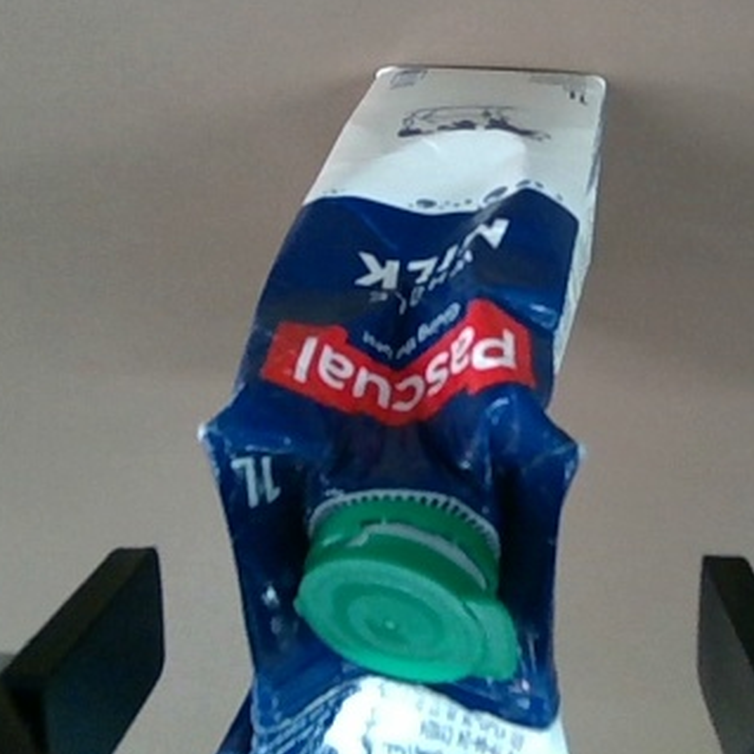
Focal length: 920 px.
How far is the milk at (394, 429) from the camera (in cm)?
14.0
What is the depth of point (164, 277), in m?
0.34
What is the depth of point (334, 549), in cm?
13.3
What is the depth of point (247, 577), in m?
0.14
